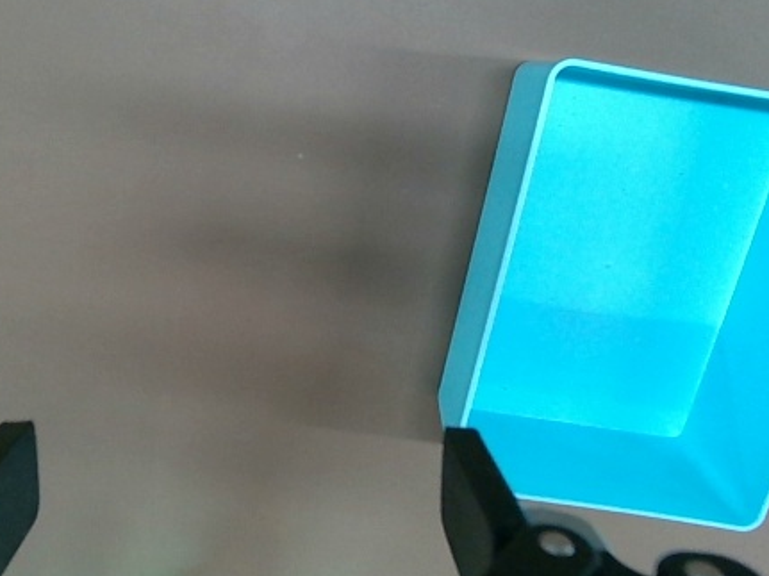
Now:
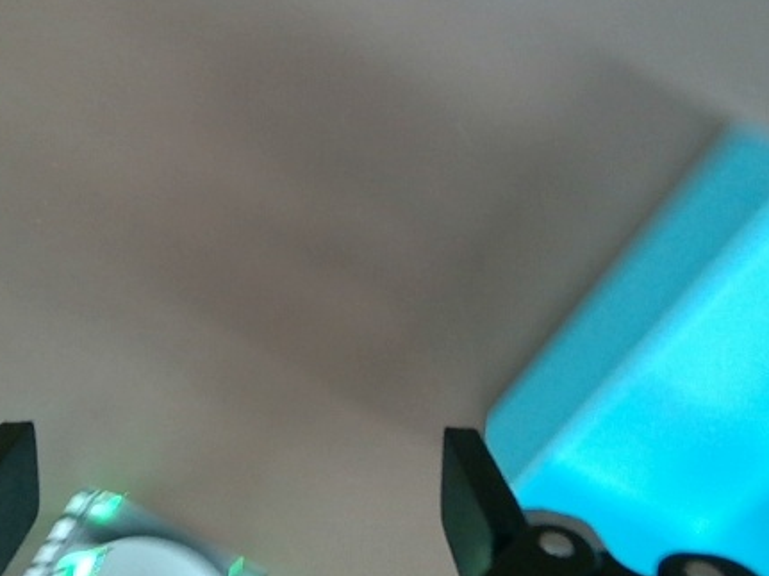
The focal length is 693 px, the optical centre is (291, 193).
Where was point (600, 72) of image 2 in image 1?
[388, 70]
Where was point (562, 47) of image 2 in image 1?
[349, 62]
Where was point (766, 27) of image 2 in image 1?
out of view
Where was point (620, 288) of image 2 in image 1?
[486, 240]
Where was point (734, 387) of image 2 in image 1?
[634, 290]
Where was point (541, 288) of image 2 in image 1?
[428, 265]
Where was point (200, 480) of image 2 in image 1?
[219, 552]
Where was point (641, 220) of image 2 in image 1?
[482, 176]
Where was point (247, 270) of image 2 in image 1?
[178, 343]
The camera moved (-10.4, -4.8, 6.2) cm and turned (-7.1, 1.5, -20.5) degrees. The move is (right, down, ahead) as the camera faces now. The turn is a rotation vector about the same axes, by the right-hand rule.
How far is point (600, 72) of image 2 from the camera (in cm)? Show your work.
In image 1: (388, 70)
Lens distortion: small
With the camera's turn undone = (388, 70) rotated by (7.1, -1.5, 20.5) degrees = (425, 22)
Shift in x = 425 − 600 = -175 px
Pixels from centre = 425 − 291 = 134 px
Depth = (focal length × move right − pixels from centre × move ahead) / shift = (693 × (-10.4) − 134 × 6.2) / (-175) = (-7207.2 − 830.8) / (-175) = -8038 / (-175) = 45.9 cm
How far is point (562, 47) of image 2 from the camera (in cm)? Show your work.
In image 1: (349, 62)
Lens distortion: small
With the camera's turn undone = (349, 62) rotated by (7.1, -1.5, 20.5) degrees = (391, -1)
Shift in x = 391 − 562 = -171 px
Pixels from centre = 391 − 291 = 100 px
Depth = (focal length × move right − pixels from centre × move ahead) / shift = (693 × (-10.4) − 100 × 6.2) / (-171) = (-7207.2 − 620) / (-171) = -7827.2 / (-171) = 45.8 cm
